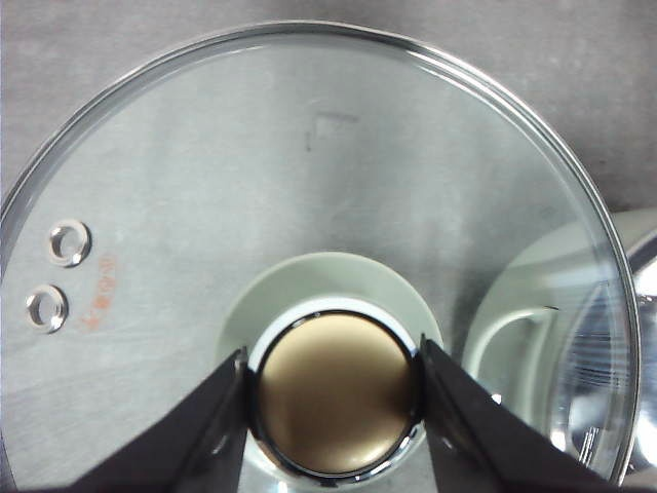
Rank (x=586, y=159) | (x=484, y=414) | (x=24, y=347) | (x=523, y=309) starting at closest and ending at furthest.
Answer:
(x=484, y=414)
(x=523, y=309)
(x=24, y=347)
(x=586, y=159)

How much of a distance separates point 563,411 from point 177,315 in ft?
0.86

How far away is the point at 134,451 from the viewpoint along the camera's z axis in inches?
2.58

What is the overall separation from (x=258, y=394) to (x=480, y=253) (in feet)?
0.99

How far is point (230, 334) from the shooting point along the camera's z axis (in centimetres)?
12.3

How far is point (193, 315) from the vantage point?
35.0cm

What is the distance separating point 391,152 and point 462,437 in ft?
1.02

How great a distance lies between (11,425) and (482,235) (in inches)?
14.76

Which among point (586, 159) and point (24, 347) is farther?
point (586, 159)

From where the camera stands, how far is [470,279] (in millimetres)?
363

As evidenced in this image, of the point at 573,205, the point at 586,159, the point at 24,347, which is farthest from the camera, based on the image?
the point at 586,159

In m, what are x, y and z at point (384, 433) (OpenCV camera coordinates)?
(0.008, 0.034, 0.085)

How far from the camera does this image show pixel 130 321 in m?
0.35

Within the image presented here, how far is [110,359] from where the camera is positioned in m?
0.34

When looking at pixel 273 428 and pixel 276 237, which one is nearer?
pixel 273 428

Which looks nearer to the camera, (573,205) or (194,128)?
(573,205)

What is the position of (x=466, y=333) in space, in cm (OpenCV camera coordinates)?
(9.6, 6.8, 36.0)

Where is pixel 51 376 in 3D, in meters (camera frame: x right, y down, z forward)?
(-0.210, 0.095, 0.339)

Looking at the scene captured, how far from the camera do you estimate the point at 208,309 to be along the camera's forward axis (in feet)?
1.15

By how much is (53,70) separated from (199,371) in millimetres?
254

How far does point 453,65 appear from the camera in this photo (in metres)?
0.17

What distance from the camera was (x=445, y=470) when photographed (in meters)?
0.07

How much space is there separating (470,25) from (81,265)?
0.35 metres
